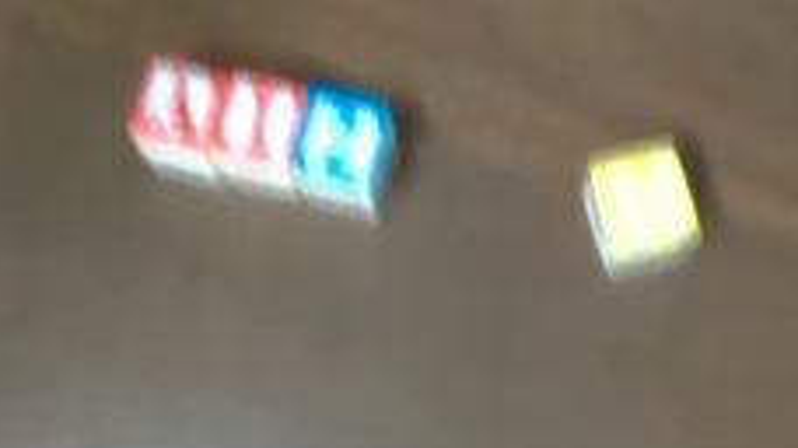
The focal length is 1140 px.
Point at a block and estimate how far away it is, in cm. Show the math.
Pixel: (638, 204)
Endpoints: (589, 222), (689, 189)
Apparent size = √((689 - 589)² + (222 - 189)²) = 105 px
Actual size ≈ 3.5 cm
Depth = focal length · actual size / apparent size = 1140 · 3.5 / 105 = 38.0 cm
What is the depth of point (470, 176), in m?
0.423
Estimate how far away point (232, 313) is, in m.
0.417
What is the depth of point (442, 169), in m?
0.424
